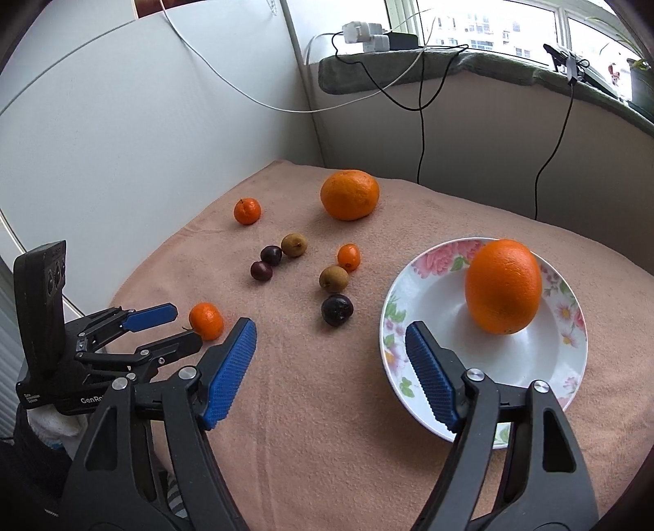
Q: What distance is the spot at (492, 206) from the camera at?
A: Approximately 38.9 cm.
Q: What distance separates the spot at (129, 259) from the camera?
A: Approximately 30.8 cm.
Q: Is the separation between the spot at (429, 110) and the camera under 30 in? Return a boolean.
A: True
